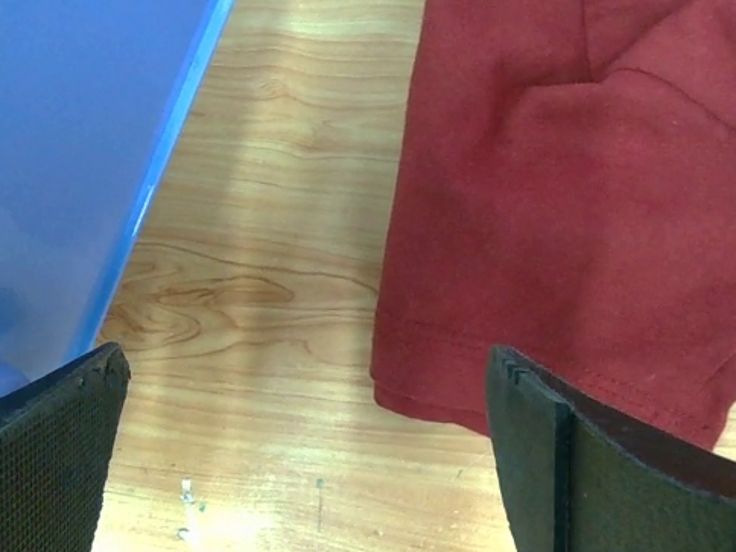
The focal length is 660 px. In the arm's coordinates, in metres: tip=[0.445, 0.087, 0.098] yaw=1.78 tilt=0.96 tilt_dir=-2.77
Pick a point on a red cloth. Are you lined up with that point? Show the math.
Red cloth: pixel (695, 111)
Where the gripper would land if it went straight down: (367, 348)
Offset right in the picture: about 0.099 m
Offset up in the picture: about 0.069 m
Picture right, in the arm's axes = (cos(yaw), sin(yaw)) = (cos(1.78), sin(1.78)) = (-0.208, 0.978)
Picture up, in the arm's axes = (-sin(yaw), cos(yaw)) = (-0.978, -0.208)
Move = offset right * picture right + offset up * picture up = 0.099 * (-0.208, 0.978) + 0.069 * (-0.978, -0.208) = (-0.088, 0.082) m
New position = tip + move = (0.445, 0.087) + (-0.088, 0.082) = (0.357, 0.169) m
Length of the move = sqrt((-0.088)^2 + 0.082^2) = 0.120 m
Lined up (within 0.02 m)? 0.120 >= 0.02, so no
